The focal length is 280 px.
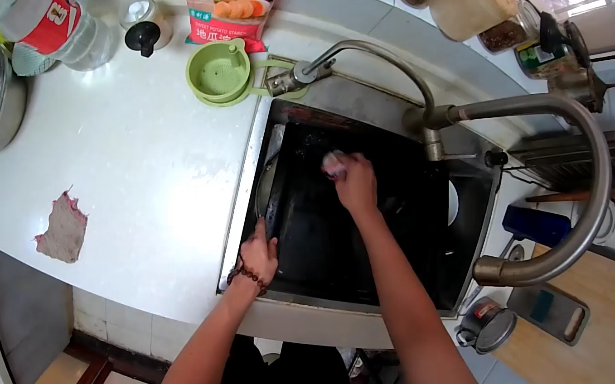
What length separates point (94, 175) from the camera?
412mm

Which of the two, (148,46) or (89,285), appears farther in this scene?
(89,285)

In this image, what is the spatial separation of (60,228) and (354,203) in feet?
1.921

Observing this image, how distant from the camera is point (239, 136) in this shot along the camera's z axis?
455 mm

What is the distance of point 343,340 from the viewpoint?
53.5cm

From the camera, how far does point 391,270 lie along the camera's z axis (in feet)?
1.362

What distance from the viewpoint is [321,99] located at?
0.484 metres

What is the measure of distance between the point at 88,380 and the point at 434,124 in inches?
71.67

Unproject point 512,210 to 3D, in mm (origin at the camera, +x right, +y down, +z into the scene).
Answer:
(537, 38, 580)

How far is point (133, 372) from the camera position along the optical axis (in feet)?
3.654

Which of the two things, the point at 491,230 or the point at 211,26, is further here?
the point at 491,230

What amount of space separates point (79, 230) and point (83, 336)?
56.18 inches

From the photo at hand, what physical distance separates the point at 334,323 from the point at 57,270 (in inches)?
24.16

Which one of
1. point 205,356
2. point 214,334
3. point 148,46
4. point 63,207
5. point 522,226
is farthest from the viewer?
point 522,226

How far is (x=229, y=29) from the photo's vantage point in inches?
14.01

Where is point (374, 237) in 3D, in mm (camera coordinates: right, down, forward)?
(115, 75, 463)

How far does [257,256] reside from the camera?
0.480m

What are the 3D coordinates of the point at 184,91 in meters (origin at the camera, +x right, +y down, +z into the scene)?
(-0.210, -0.180, 0.431)

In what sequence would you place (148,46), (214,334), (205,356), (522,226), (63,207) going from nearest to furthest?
(148,46) < (205,356) < (214,334) < (63,207) < (522,226)

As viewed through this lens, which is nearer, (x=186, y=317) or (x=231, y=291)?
(x=231, y=291)

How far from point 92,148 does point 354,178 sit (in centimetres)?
50.7

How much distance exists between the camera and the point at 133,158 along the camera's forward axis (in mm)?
428

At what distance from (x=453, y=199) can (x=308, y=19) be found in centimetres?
54.9
